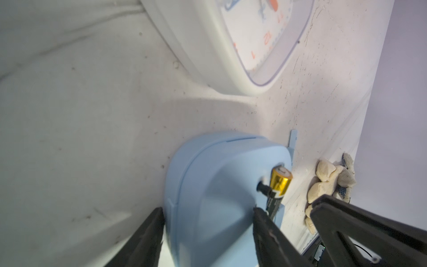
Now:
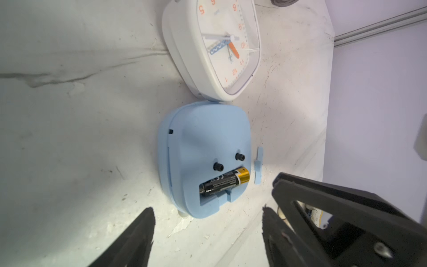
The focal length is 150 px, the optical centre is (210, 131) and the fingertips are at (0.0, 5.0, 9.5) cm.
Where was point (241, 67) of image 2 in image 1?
[279, 27]
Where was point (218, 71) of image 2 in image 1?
[240, 43]
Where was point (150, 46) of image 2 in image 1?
[110, 0]
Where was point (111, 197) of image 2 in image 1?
[97, 245]
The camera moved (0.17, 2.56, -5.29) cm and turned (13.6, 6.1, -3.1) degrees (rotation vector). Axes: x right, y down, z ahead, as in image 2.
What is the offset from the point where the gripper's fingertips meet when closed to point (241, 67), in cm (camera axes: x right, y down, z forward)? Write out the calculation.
Same point in image 1: (279, 27)
Lens distortion: small
Corrected for the turn = (279, 27) rotated by (-13.6, -6.1, 3.1) degrees = (258, 79)
Shift in x = 258 - 241 = 17 px
Pixels from centre = 258 - 210 = 48 px
Depth = (focal length * move right - pixels from centre * move ahead) / shift = (150 * 0.17 - 48 * (-5.29)) / 17 = (25.5 - (-253.92)) / 17 = 279.42 / 17 = 16.4 cm
Right of the camera ~ 3.5 cm
Down from the camera ~ -6.6 cm
From the fingertips = (right, down, depth) - fingertips = (3.5, -6.6, 16.4) - (0.0, 5.0, 9.5) = (3.5, -11.6, 6.9) cm
Between the fingers? no
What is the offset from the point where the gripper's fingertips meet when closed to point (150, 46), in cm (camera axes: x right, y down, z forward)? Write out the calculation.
Same point in image 1: (110, 0)
Lens distortion: small
Corrected for the turn = (110, 0) rotated by (-13.6, -6.1, 3.1) degrees = (110, 42)
Shift in x = 110 - 150 = -40 px
Pixels from centre = 110 - 210 = -100 px
Depth = (focal length * move right - pixels from centre * move ahead) / shift = (150 * 0.17 - (-100) * (-5.29)) / (-40) = (25.5 - 529) / (-40) = -503.5 / (-40) = 12.6 cm
Right of the camera ~ -5.1 cm
Down from the camera ~ -6.7 cm
From the fingertips = (right, down, depth) - fingertips = (-5.1, -6.7, 12.6) - (0.0, 5.0, 9.5) = (-5.1, -11.7, 3.1) cm
Between the fingers? no
